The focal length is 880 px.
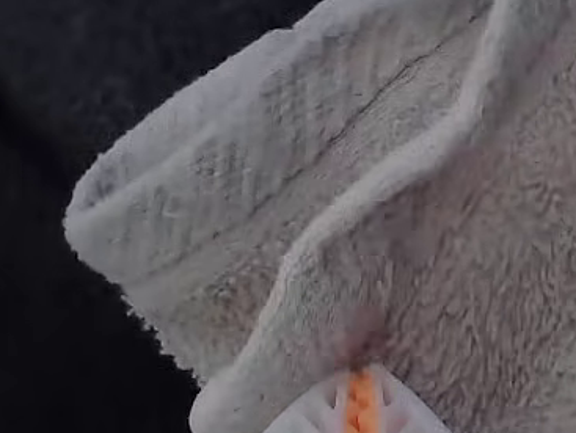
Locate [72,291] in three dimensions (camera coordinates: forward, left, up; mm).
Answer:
(259, 66, -22)

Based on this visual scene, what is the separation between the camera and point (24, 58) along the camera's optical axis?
33.5cm

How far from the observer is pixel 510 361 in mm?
137

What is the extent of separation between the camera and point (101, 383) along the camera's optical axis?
236mm

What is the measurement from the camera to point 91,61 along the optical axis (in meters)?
0.29

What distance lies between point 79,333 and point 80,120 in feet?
0.25

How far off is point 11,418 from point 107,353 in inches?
2.22

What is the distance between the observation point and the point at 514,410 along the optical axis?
0.448 ft

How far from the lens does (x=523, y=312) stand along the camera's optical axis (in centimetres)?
13.7

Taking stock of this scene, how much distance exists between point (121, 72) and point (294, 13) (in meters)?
0.08

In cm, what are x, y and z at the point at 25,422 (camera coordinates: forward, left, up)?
(25.9, 8.5, -6.5)

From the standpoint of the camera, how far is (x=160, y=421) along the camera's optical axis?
0.703 ft

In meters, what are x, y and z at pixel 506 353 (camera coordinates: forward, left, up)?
(0.138, -0.036, -0.022)

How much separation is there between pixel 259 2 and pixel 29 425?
5.80 inches

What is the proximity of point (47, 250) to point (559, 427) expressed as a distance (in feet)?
0.63

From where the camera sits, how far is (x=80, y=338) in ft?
0.82

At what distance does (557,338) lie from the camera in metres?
0.14
